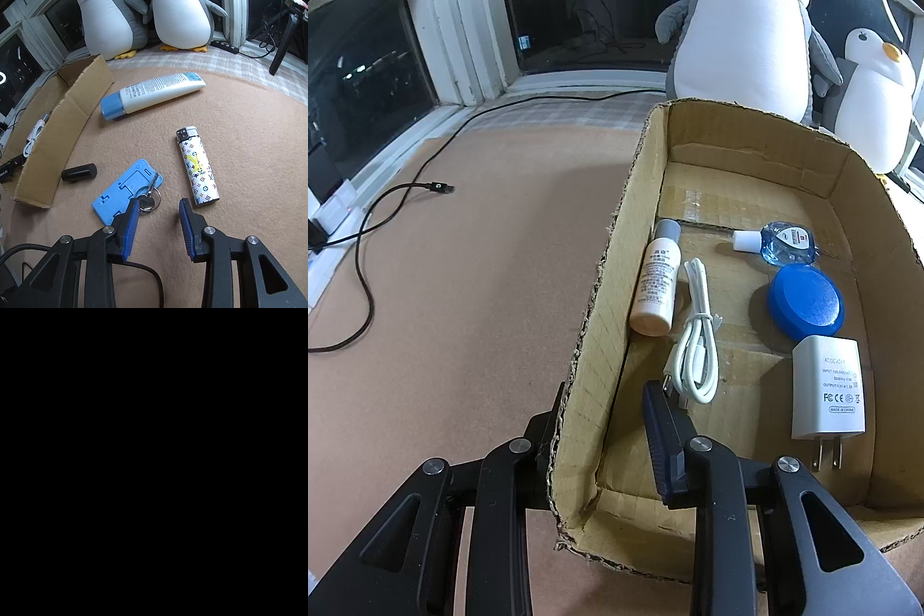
Taking the spot at pixel (262, 196) as the reference, how far behind it is the black cylinder at (79, 172) in depth, in inches? Round it. -> 2 in
What is the depth value of the spot at pixel (77, 150), in inches? Round it. -> 8 in
closer one? the patterned lighter at (197, 166) / the box at (63, 132) -> The patterned lighter
Tell me the distance between the camera and the blue phone stand at (120, 192). (Unit: inches) Round it. -> 6 in
